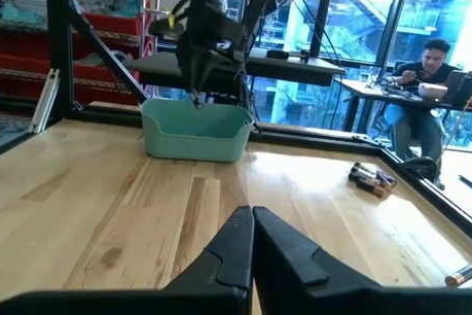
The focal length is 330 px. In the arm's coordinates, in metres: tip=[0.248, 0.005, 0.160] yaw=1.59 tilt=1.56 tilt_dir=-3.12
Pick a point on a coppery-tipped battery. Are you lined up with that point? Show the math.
Coppery-tipped battery: at (467, 274)
Going straight down, the gripper lands: below the image
Error right in the image ≈ 0.289 m
Error up in the image ≈ 0.207 m
Image right, in the arm's axes = (cos(yaw), sin(yaw)) = (cos(1.59), sin(1.59)) = (-0.019, 1.000)
Image up, in the arm's axes = (-sin(yaw), cos(yaw)) = (-1.000, -0.019)
Move = error right × image right + error up × image up = 0.289 × (-0.019, 1.000) + 0.207 × (-1.000, -0.019) = (-0.212, 0.285) m
Goal = tip + move = (0.248, 0.005) + (-0.212, 0.285) = (0.036, 0.290) m
Length of the move = √((-0.212)² + 0.285²) = 0.355 m
Lined up (within 0.02 m)? 0.355 ≥ 0.02, so no
